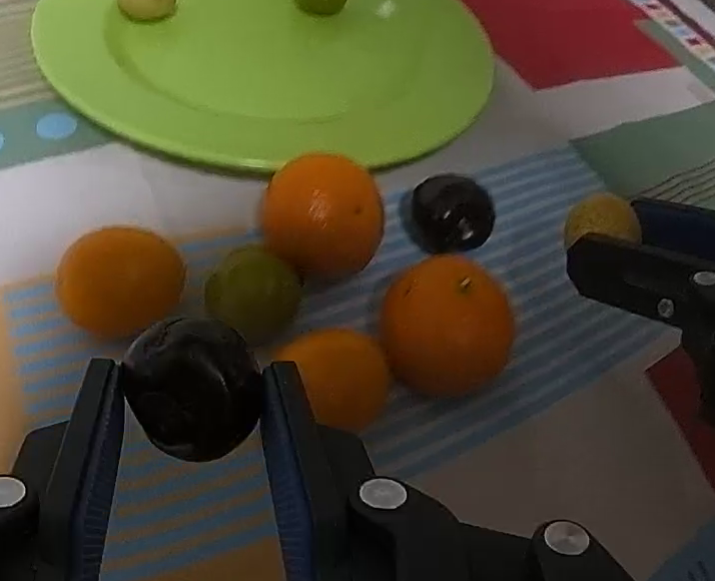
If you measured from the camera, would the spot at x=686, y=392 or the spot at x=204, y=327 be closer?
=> The spot at x=204, y=327 is closer.
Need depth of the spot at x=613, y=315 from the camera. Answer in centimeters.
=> The depth is 22.7 cm.
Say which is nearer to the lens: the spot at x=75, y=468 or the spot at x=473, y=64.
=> The spot at x=75, y=468, it seems.
